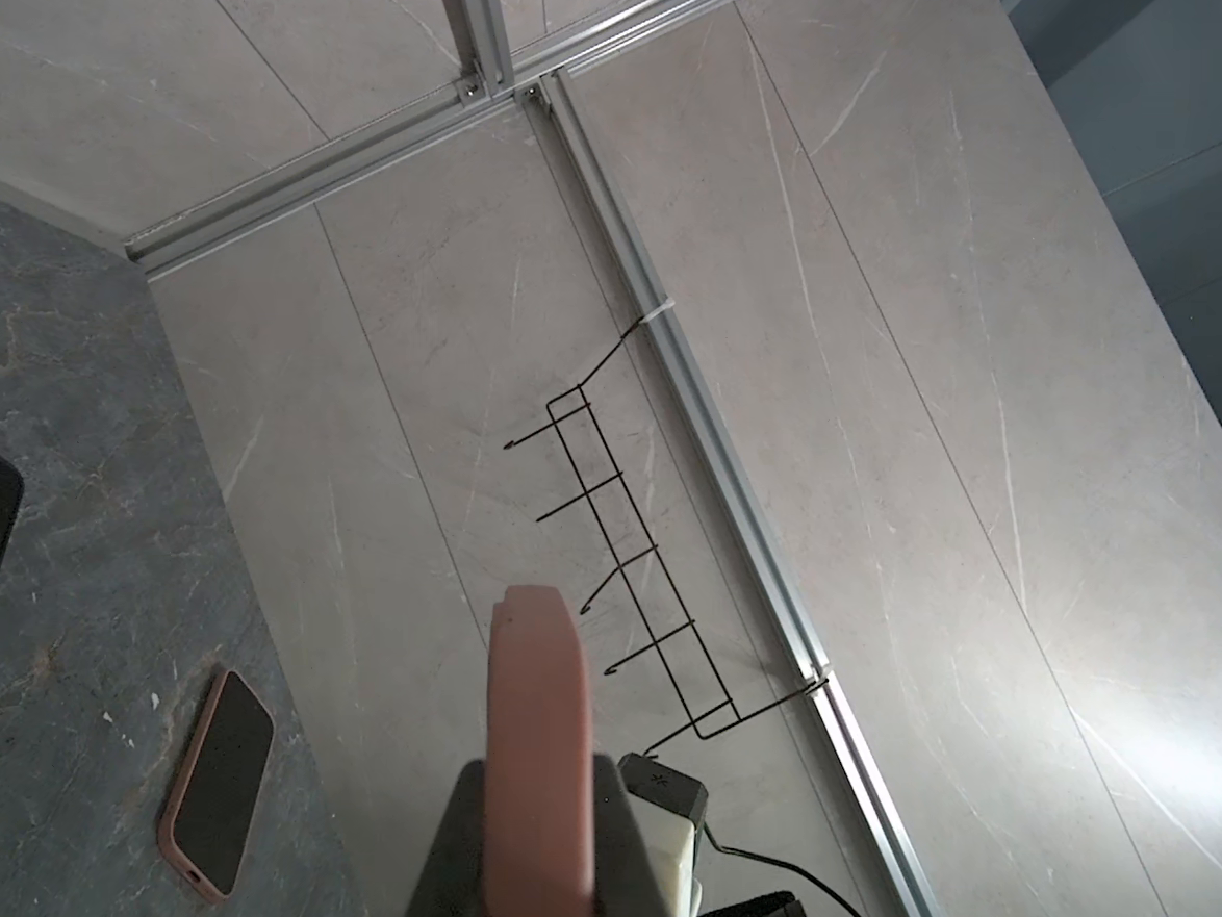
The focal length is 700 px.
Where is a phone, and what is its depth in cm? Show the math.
Pixel: (219, 781)
Endpoints: (188, 882), (246, 684)
Apparent span = sqrt((246 - 188)^2 + (882 - 684)^2) = 206 px
Real span ≈ 14.7 cm
Distance = focal length * real span / apparent span = 700 * 14.7 / 206 = 50.0 cm
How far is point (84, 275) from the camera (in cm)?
62.2
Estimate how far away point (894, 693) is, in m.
0.69
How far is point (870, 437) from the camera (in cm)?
70.9
